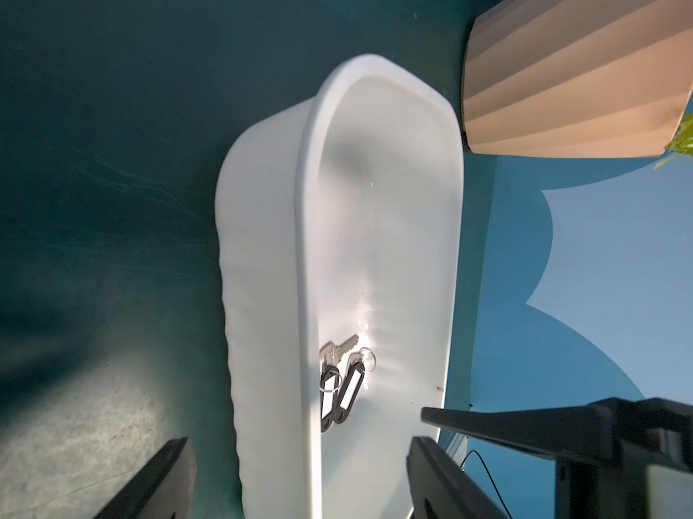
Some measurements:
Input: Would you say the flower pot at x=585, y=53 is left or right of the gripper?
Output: right
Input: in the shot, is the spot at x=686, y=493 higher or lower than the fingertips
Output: lower
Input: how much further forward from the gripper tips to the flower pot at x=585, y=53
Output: 25.2 cm
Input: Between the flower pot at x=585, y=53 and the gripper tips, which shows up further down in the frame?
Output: the gripper tips
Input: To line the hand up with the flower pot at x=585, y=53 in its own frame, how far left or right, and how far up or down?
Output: right: 24.8 cm, then up: 12.2 cm
